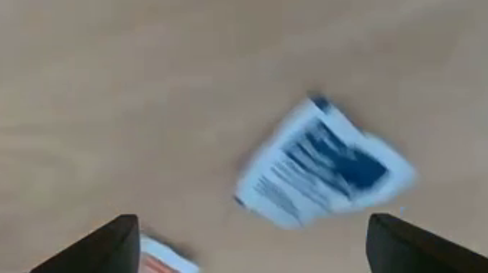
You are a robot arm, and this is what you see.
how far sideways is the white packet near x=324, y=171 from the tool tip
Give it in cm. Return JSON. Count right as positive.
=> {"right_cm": 3.1}
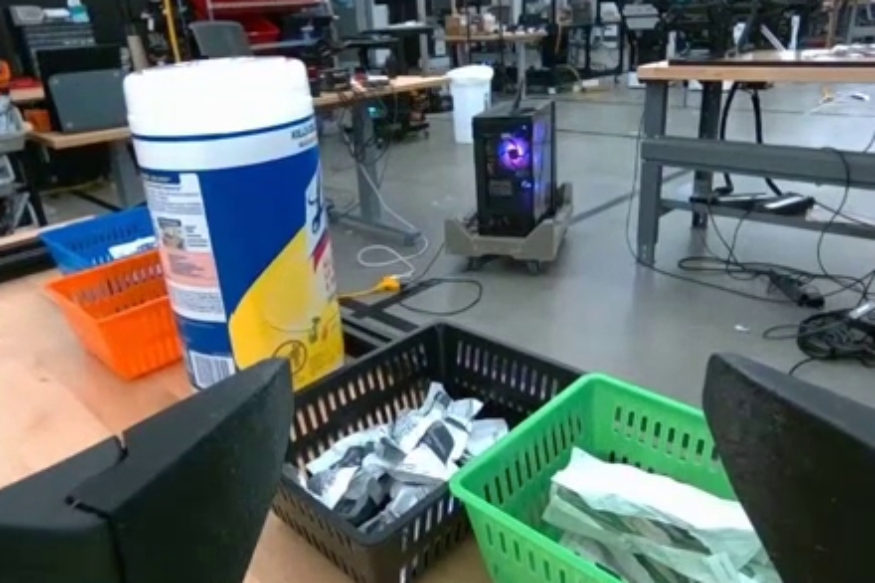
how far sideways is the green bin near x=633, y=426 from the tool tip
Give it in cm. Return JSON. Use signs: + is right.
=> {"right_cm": 8.7}
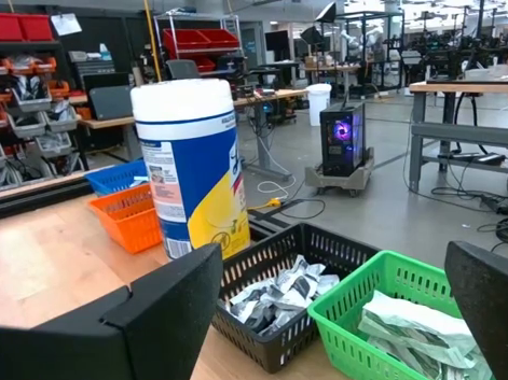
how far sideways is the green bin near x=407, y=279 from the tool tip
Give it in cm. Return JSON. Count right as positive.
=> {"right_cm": 8.7}
